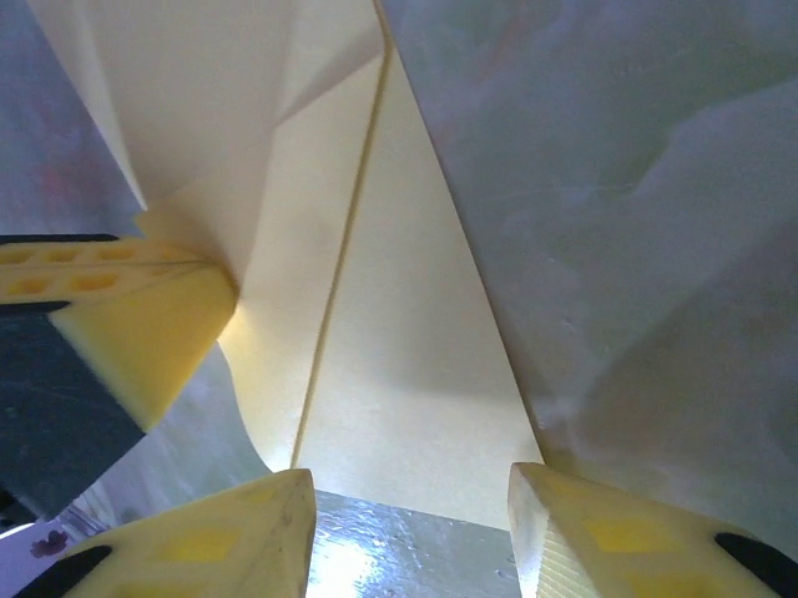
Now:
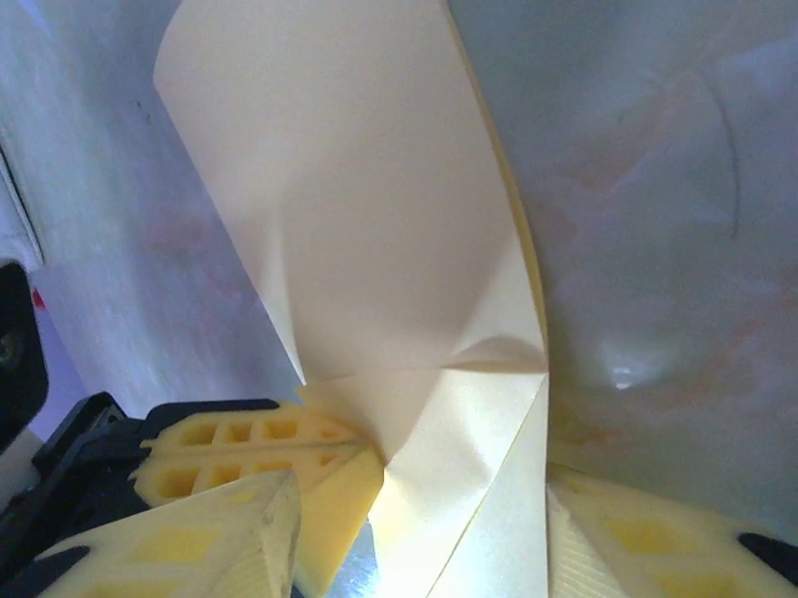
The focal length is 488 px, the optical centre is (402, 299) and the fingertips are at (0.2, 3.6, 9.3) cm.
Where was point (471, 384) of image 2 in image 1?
[306, 131]
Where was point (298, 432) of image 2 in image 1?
[134, 256]
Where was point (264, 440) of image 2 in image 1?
[91, 260]
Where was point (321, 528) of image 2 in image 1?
[151, 341]
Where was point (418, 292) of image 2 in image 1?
[239, 31]
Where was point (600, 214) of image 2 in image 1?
out of view
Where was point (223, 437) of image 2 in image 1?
[41, 259]
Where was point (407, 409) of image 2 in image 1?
[247, 205]
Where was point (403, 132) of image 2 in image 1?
out of view
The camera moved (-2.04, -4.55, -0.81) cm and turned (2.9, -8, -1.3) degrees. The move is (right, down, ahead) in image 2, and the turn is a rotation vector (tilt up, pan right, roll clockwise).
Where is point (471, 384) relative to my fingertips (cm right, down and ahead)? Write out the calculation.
In image 1: (306, 131)
Lens distortion: small
Corrected for the turn = (306, 131) rotated by (-2.9, 8, 1.3) degrees = (380, 159)
Shift in y = 159 − 384 = -225 px
Pixels from centre = 159 − 299 = -140 px
Depth = (focal length × move down − pixels from centre × move ahead) / shift = (488 × (-4.55) − (-140) × (-0.81)) / (-225) = (-2220.4 − 113.4) / (-225) = -2333.8 / (-225) = 10.4 cm
Right of the camera = (x − centre x) × depth / focal length = (471 − 402) × 10.4 / 488 = 1.5 cm
Down from the camera = (y − centre y) × depth / focal length = (384 − 299) × 10.4 / 488 = 1.8 cm
Offset = (right, down, depth) − fingertips = (1.5, 1.8, 10.4) − (0.2, 3.6, 9.3) = (1.3, -1.8, 1.1) cm
Would closing now pinch that exact spot? no
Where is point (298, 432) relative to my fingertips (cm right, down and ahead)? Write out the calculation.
In image 1: (134, 256)
Lens distortion: small
Corrected for the turn = (134, 256) rotated by (-2.9, 8, 1.3) degrees = (218, 278)
Shift in y = 278 − 432 = -154 px
Pixels from centre = 278 − 299 = -21 px
Depth = (focal length × move down − pixels from centre × move ahead) / shift = (488 × (-4.55) − (-21) × (-0.81)) / (-154) = (-2220.4 − 17.01) / (-154) = -2237.41 / (-154) = 14.5 cm
Right of the camera = (x − centre x) × depth / focal length = (298 − 402) × 14.5 / 488 = -3.1 cm
Down from the camera = (y − centre y) × depth / focal length = (432 − 299) × 14.5 / 488 = 4.0 cm
Offset = (right, down, depth) − fingertips = (-3.1, 4.0, 14.5) − (0.2, 3.6, 9.3) = (-3.3, 0.4, 5.2) cm
Would closing now pinch that exact spot? no
